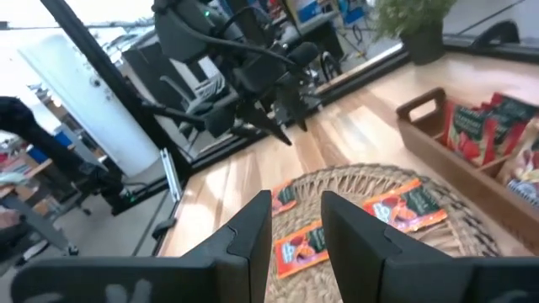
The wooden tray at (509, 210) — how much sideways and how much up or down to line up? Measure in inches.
Right by 7.2in, down by 2.6in
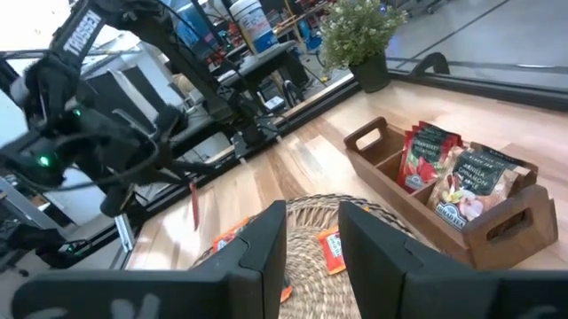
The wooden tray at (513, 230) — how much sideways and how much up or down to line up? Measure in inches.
Right by 6.4in, down by 2.8in
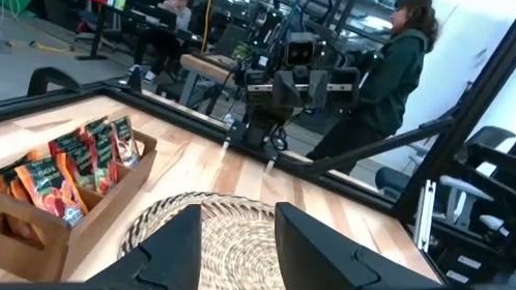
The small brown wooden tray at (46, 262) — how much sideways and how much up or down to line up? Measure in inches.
Left by 5.5in, down by 4.2in
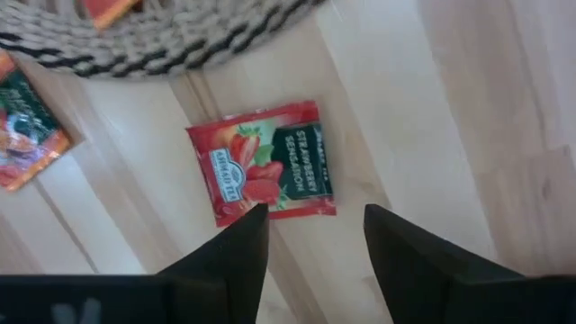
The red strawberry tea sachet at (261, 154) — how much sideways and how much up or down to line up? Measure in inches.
Left by 1.1in, up by 0.1in
